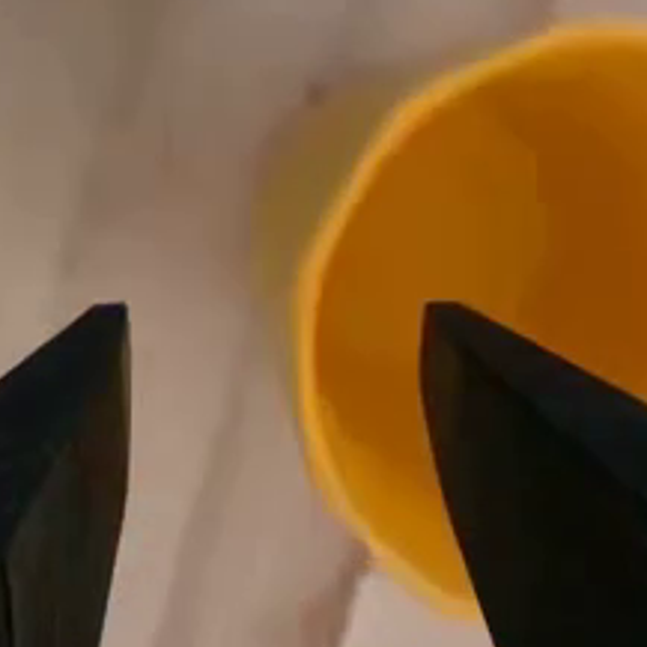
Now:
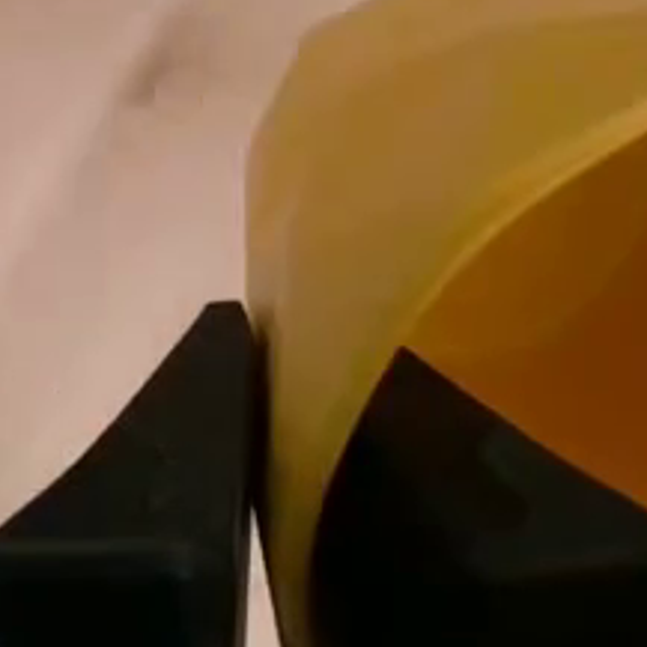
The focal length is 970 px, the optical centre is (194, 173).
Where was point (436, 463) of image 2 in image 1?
on the gripper
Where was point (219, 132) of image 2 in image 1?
out of view
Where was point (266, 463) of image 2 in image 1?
on the gripper
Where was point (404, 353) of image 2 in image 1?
on the gripper
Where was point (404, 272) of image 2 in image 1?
moved
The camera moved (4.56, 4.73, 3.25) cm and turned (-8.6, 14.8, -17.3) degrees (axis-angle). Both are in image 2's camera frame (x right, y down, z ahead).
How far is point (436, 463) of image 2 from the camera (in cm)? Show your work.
Match in image 1: it moves with the camera, so can't triangulate
Depth by eye: about 6.9 cm
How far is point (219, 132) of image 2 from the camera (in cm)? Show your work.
Match in image 1: out of view, so can't triangulate
Depth by eye: about 23.7 cm
